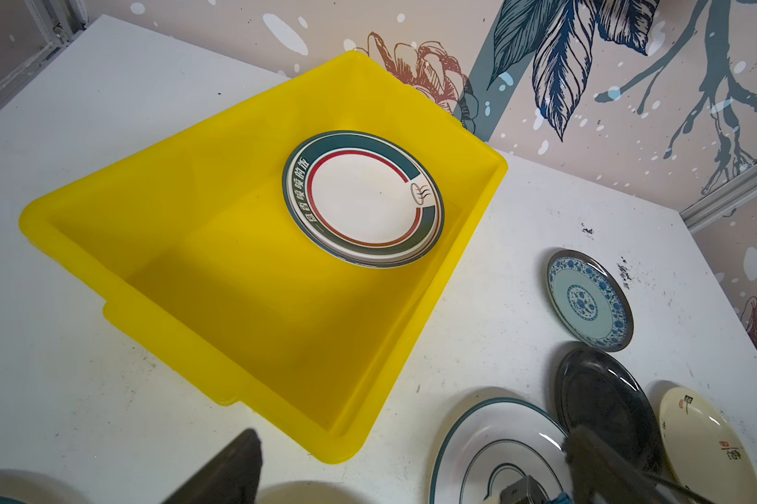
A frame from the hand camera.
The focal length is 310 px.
Operator: What lateral offset separates the white plate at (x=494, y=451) from the gripper's fingertips? A rough figure will do.
Robot: 80 mm to the right
Operator: If we only count the gripper's forward direction, how far is the white plate from the fingertips? A rough figure will do.
Robot: approximately 136 mm
